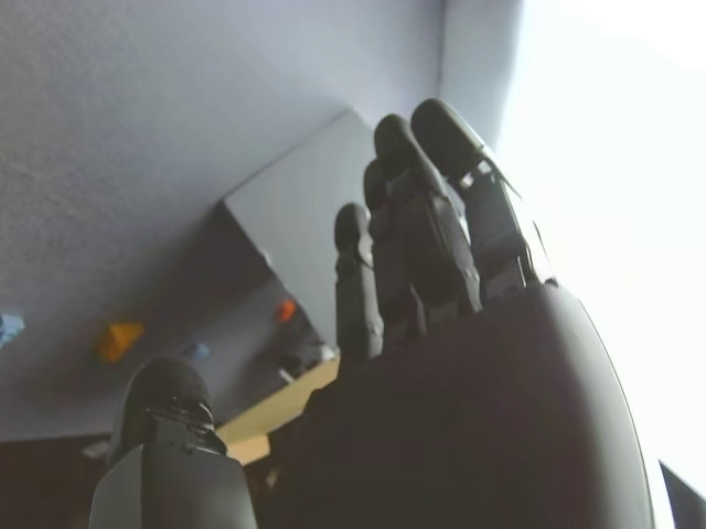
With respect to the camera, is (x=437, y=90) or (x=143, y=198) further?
(x=437, y=90)

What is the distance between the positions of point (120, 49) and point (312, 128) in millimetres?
153

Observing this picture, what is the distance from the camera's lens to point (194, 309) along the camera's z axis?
0.414 m

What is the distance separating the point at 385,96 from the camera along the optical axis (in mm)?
351

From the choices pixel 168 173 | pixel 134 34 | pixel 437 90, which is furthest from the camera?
pixel 437 90

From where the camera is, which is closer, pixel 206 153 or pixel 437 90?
pixel 206 153

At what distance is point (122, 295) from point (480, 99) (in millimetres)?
384

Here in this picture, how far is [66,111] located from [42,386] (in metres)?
0.296

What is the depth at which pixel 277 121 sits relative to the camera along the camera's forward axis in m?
0.290

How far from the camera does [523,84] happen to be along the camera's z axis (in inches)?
12.17

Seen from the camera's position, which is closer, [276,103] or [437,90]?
[276,103]

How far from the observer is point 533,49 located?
0.280 m

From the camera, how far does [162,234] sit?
30.3 centimetres

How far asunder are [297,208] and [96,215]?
141 mm

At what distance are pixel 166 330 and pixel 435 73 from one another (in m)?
0.404

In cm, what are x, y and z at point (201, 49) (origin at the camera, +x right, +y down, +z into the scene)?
(-10.6, -14.0, 21.6)

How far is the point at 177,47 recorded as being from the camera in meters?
0.208

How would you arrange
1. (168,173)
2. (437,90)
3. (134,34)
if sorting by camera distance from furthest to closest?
(437,90) → (168,173) → (134,34)

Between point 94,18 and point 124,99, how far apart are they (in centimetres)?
4.4

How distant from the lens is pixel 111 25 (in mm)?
181

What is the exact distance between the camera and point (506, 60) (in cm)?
30.4

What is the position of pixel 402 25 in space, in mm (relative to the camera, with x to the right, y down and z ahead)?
(20, -214, 302)

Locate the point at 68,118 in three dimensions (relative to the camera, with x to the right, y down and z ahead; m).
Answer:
(-0.173, -0.091, 0.199)
